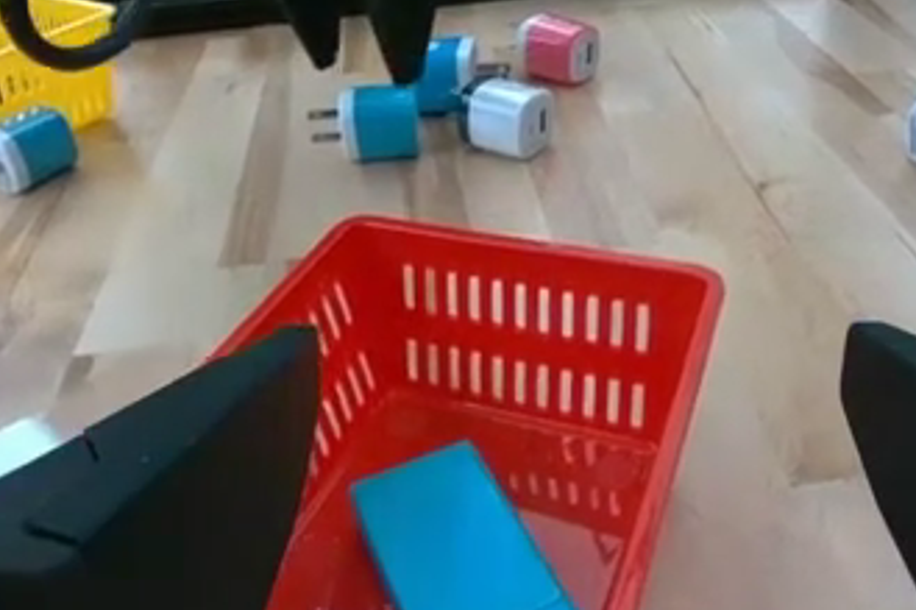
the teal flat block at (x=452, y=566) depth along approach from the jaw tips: 7 cm
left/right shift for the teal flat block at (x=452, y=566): left 2 cm
